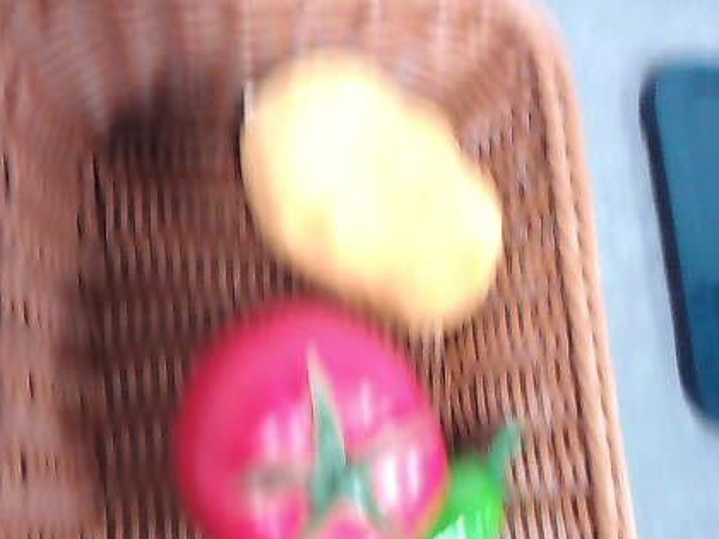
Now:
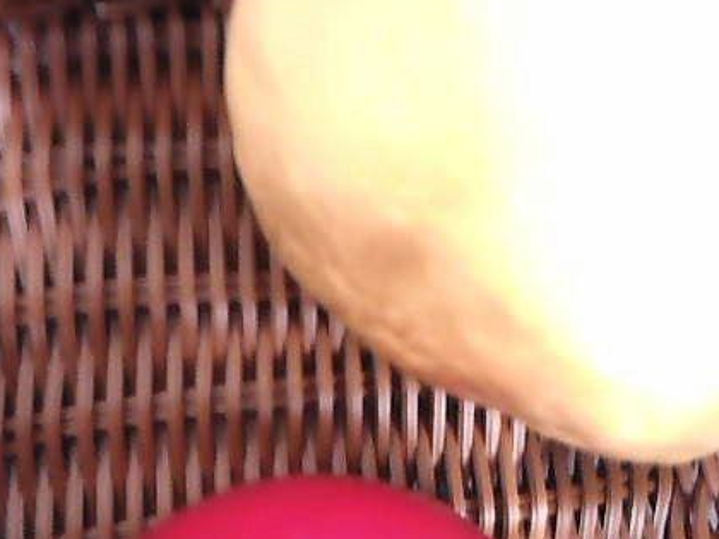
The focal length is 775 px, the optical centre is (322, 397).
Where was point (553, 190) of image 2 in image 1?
[376, 200]
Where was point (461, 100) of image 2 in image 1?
[341, 166]
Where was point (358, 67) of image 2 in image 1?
[303, 153]
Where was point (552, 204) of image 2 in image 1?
[376, 204]
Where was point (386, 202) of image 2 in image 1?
[314, 200]
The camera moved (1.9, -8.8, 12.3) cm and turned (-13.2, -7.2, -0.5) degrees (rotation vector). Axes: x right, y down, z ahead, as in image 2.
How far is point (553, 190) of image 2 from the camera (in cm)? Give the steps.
Match in image 1: (376, 200)
Lens distortion: small
Without the rotation = (376, 200) rotated by (13.2, 7.2, 0.5) degrees = (488, -11)
Disparity in y = -11 - 190 = -201 px
Pixels from centre = -11 - 397 = -408 px
Depth = (focal length · move down - pixels from centre · move ahead) / disparity = (775 · (-8.8) - (-408) · 12.3) / (-201) = (-6820 - (-5018.4)) / (-201) = -1801.6 / (-201) = 9.0 cm
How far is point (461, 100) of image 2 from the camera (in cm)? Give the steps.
Match in image 1: (341, 166)
Lens distortion: small
Without the rotation = (341, 166) rotated by (13.2, 7.2, 0.5) degrees = (450, -51)
Disparity in y = -51 - 100 = -151 px
Pixels from centre = -51 - 397 = -448 px
Depth = (focal length · move down - pixels from centre · move ahead) / disparity = (775 · (-8.8) - (-448) · 12.3) / (-151) = (-6820 - (-5510.4)) / (-151) = -1309.6 / (-151) = 8.7 cm
